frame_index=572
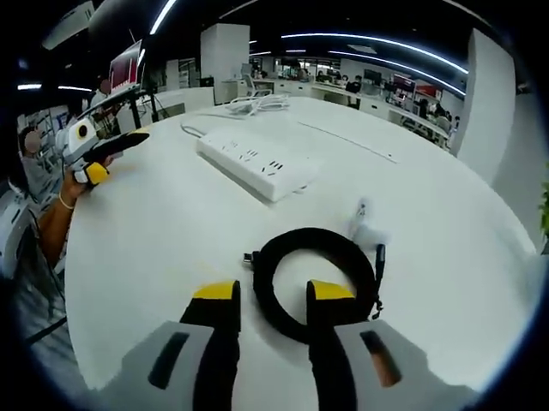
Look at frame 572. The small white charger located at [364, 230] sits 5 inches from the camera.
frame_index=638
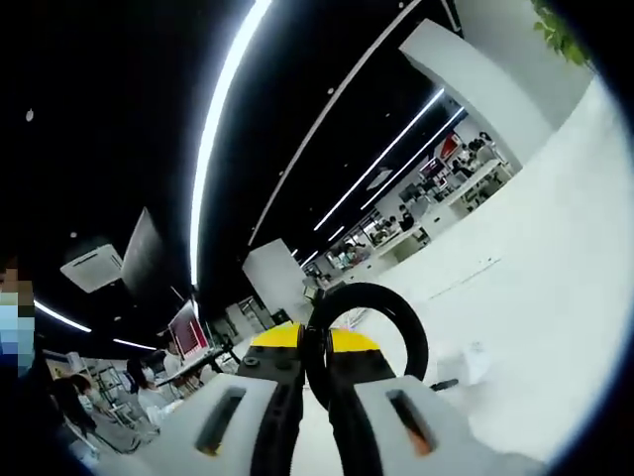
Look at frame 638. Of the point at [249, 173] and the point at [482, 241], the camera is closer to the point at [482, 241].
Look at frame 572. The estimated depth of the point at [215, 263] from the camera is 6 inches.
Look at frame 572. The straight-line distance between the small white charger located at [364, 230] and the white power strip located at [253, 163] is 6 inches.
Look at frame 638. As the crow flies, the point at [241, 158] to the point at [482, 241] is 113 inches.
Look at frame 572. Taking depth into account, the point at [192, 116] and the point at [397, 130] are 33 inches apart.
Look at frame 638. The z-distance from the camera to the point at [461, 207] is 81 inches.
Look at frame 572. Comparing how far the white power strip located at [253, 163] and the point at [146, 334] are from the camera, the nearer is the point at [146, 334].
